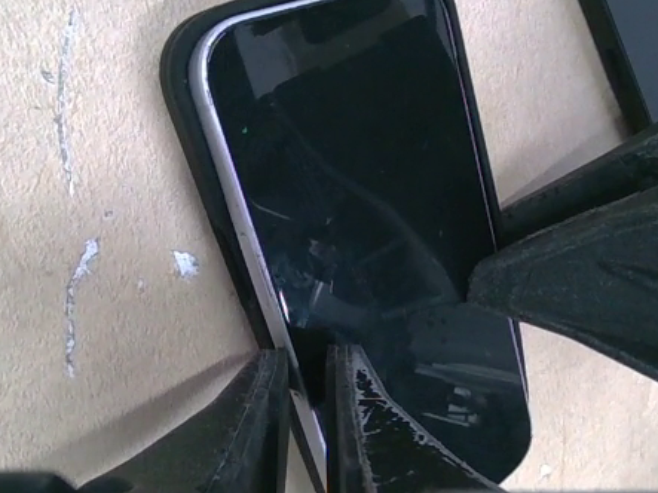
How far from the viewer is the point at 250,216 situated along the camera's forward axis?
0.140 metres

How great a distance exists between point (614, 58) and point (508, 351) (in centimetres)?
10.0

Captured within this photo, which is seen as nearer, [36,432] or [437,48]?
[36,432]

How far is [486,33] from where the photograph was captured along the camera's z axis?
0.179 m

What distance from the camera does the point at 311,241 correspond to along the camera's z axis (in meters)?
0.149

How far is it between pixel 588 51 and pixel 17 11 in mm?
165

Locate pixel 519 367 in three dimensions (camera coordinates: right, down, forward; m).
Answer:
(0.058, 0.037, 0.192)

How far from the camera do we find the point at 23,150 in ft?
0.411

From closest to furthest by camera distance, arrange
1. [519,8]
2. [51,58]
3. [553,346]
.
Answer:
[51,58]
[519,8]
[553,346]

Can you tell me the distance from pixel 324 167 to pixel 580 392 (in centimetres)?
15.0

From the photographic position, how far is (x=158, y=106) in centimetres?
13.7

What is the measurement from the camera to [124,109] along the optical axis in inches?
5.25

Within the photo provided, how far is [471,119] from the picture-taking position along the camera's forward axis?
0.167 metres

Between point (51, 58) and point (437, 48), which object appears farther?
point (437, 48)

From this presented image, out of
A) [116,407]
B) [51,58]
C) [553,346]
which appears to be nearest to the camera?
[51,58]

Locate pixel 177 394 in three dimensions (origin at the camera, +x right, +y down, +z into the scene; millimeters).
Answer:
(-36, 35, 152)

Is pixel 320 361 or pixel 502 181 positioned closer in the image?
pixel 320 361

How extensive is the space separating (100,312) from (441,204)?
88 millimetres

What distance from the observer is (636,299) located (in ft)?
0.488

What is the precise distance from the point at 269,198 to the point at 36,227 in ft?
0.157

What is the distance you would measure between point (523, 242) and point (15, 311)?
11.7cm

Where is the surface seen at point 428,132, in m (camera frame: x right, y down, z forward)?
(0.025, -0.029, 0.161)

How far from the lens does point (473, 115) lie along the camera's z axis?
0.168 meters
